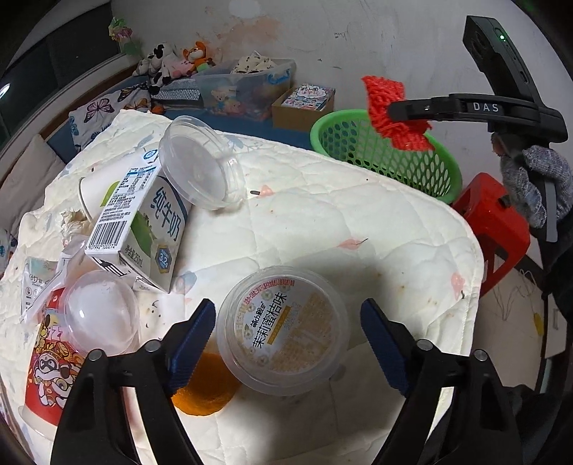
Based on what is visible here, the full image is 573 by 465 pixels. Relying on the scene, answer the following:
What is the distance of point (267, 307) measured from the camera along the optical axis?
0.12 meters

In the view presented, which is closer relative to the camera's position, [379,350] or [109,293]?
[379,350]

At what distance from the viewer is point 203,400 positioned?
96mm

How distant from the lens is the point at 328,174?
0.22m

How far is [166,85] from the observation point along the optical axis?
3.283ft

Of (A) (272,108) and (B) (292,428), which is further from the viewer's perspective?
(A) (272,108)

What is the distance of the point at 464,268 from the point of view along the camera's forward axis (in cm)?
15.4

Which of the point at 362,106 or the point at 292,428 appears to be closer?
the point at 292,428

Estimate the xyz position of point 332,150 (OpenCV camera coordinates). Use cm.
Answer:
(9.5, -18.8, 41.0)

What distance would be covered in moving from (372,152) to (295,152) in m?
0.29

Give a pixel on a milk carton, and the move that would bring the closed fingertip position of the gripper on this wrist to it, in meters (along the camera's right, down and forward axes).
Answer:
(143,222), offset (-0.092, -0.049, -0.008)

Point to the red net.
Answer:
(380, 99)

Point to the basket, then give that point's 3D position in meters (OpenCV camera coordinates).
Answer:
(387, 154), at (0.229, -0.202, 0.430)

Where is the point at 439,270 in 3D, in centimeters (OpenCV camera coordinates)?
(13.1, 2.3, 15.3)

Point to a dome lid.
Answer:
(100, 312)

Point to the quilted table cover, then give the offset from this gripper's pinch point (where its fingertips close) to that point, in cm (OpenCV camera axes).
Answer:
[322,222], offset (3.2, -5.3, 5.3)

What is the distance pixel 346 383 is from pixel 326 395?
14 millimetres

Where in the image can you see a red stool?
(491, 225)

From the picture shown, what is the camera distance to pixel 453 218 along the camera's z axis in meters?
0.18

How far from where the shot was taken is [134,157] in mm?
171

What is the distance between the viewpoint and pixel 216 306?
147 millimetres

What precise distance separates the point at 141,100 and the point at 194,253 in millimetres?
1514

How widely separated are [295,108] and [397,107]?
70.9 cm
